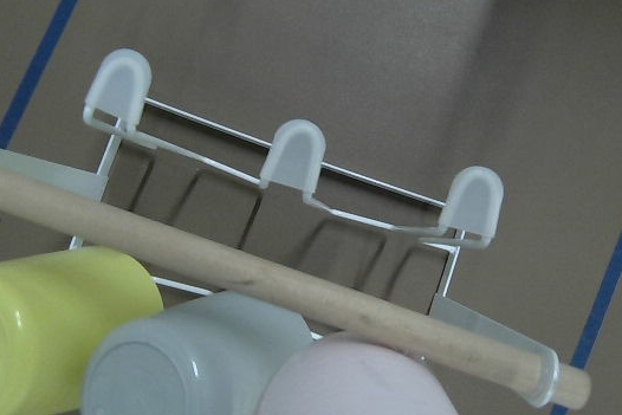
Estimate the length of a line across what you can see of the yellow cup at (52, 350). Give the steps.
Actual size ≈ 6.1 cm
Opposite edges: (35, 257), (64, 410)
Size in pixels = √((64 − 35)² + (410 − 257)²) = 156 px
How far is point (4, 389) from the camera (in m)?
0.186
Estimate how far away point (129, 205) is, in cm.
34.9
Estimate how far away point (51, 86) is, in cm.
35.1
